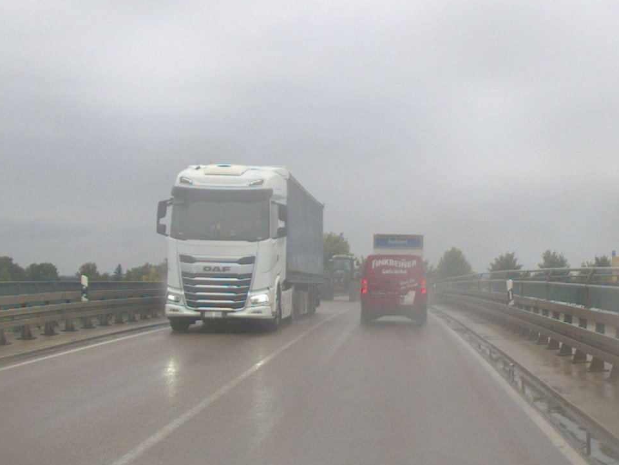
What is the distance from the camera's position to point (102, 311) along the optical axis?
24600mm

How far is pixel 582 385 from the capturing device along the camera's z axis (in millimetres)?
12066

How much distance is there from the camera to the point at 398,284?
27.6 metres

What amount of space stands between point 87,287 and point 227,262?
125 inches

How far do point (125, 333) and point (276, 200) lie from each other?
4.64 meters

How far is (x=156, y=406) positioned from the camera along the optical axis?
11.3 meters

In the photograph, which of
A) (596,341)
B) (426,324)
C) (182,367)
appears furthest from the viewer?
(426,324)

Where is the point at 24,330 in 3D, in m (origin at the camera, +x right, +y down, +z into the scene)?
(-5.41, 1.79, 20.66)

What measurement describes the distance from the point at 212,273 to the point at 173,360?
27.2 ft

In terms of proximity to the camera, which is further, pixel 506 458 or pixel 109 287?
pixel 109 287

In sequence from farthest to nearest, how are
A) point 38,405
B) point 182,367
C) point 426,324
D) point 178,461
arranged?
point 426,324
point 182,367
point 38,405
point 178,461

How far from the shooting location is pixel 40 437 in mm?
9162

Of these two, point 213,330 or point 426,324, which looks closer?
point 213,330

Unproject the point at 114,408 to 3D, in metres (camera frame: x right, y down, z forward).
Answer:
(-2.01, 1.75, 11.14)

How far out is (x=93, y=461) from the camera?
8100 millimetres

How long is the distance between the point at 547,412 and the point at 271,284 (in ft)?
47.9

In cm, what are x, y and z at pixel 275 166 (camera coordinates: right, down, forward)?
(-88, -166, 2800)

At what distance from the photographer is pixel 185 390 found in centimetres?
1253

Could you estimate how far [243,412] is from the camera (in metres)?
10.7

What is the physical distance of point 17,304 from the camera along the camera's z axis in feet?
73.9

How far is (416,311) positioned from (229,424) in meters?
17.9

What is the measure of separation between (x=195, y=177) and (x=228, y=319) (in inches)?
133

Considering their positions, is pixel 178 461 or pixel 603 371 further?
pixel 603 371
